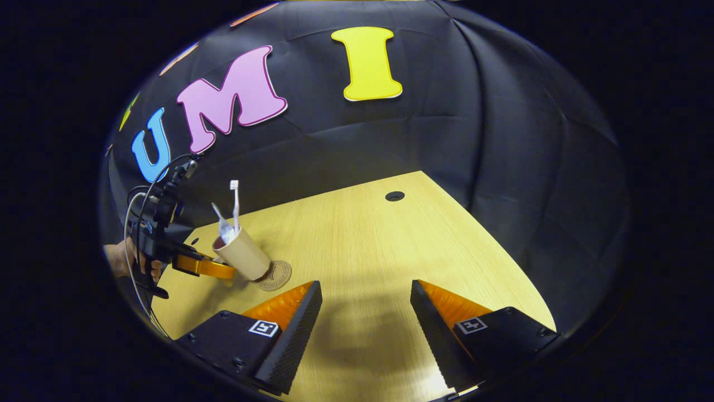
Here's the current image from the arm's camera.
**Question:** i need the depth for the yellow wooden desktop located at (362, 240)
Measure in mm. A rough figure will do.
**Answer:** 347

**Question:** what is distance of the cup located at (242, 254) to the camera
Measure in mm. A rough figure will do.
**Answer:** 256

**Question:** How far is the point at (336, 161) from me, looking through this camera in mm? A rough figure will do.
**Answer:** 530

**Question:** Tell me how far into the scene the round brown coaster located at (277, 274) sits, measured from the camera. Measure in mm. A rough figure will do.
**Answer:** 305

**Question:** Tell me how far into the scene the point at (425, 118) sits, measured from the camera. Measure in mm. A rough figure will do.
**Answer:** 454

